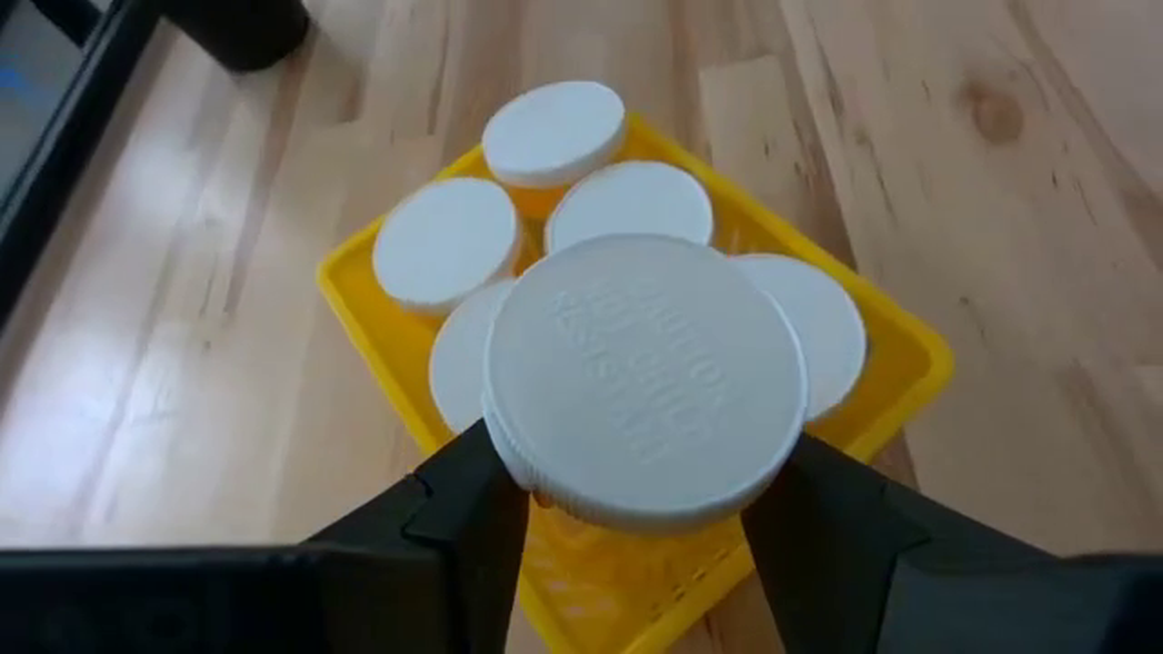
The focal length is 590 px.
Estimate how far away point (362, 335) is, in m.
0.172
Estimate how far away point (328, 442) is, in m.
0.229
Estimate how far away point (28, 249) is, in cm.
31.9
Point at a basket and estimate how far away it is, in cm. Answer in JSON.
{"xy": [620, 589], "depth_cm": 12.8}
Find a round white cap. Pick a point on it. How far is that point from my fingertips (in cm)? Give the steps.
Where the fingertips would meet: pixel (640, 435), depth: about 11.0 cm
Round white cap: pixel (449, 235), depth: about 17.0 cm
Forward = object depth - fingertip depth = 17.0 - 11.0 = 6.0 cm
Right of the fingertips: about -4.9 cm
Down from the fingertips: about -4.7 cm
Straight-line distance = sqrt(forward^2 + right^2 + down^2) = sqrt(6.0^2 + (-4.9)^2 + (-4.7)^2) = 9.1 cm
